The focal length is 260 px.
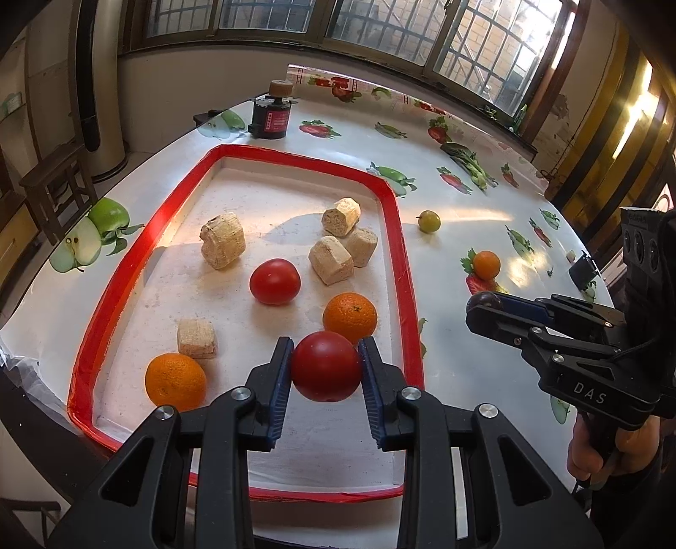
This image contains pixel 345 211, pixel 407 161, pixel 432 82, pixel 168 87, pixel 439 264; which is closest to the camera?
pixel 345 211

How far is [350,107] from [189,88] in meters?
1.303

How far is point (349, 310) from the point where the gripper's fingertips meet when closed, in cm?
3.7

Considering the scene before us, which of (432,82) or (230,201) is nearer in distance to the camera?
(230,201)

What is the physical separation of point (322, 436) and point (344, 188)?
257 millimetres

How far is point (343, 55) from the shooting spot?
3.131 feet

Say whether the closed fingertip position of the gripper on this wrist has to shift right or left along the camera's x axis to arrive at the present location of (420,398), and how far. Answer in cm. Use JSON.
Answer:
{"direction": "right", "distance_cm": 3.2}

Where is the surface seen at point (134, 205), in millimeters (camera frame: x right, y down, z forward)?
(-187, -70, 199)

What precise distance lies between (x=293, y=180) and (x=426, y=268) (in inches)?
6.99

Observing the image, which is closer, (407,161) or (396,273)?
(396,273)

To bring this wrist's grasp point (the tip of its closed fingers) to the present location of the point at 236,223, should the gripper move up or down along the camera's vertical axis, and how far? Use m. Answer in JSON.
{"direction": "up", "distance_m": 0.074}

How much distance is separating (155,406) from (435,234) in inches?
12.73

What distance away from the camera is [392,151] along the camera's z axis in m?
0.429

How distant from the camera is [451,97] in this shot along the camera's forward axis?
3.268 ft

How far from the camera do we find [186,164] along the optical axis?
0.257 metres

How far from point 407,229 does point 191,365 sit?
257mm

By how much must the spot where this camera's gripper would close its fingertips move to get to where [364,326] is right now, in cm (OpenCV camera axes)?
(2.5, -0.4, 3.0)

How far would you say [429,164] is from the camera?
0.440 meters

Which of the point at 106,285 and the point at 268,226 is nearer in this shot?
the point at 106,285

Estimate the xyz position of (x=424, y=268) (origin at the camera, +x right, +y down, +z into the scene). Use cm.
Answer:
(10.2, -0.9, 25.3)

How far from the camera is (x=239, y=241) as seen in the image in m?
0.184

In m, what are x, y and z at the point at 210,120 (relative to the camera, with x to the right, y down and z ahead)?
(-0.169, -0.232, 0.308)

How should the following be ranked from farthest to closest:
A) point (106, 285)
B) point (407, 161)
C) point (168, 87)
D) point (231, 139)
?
point (168, 87)
point (407, 161)
point (231, 139)
point (106, 285)

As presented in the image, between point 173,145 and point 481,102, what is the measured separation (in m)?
1.544

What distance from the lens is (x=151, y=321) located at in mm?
149

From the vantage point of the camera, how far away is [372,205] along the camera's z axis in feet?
0.963

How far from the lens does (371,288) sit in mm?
217
